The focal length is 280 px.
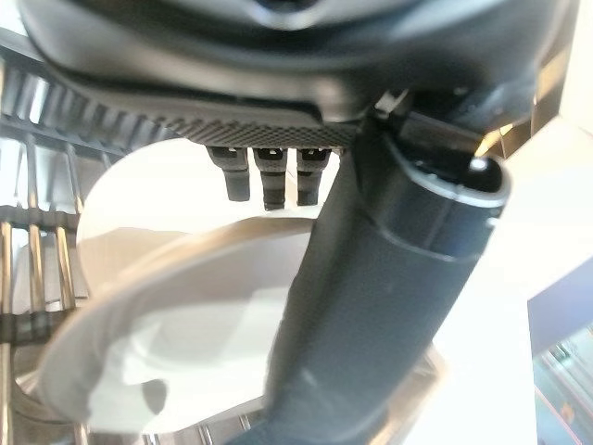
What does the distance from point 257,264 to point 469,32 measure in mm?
101

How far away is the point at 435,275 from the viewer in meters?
0.06

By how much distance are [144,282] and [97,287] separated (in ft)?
0.21

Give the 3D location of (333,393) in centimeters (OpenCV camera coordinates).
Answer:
(0.6, 4.1, 7.4)

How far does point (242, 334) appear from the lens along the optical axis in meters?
0.15

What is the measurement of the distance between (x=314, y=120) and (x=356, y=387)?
0.07m

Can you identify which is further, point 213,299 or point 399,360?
point 213,299

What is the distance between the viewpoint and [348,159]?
61 mm

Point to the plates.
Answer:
(176, 324)

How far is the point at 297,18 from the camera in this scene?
0.04 metres

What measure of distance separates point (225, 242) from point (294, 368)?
0.06m

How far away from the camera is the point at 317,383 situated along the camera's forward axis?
73 mm

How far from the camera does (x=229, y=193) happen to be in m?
0.14

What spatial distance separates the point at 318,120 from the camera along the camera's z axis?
0.197 feet

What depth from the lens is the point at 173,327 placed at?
13.2cm

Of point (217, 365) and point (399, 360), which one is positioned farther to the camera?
point (217, 365)

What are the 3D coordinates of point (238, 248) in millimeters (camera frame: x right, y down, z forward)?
(-28, 5, 110)

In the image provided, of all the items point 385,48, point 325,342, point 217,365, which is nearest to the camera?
point 385,48
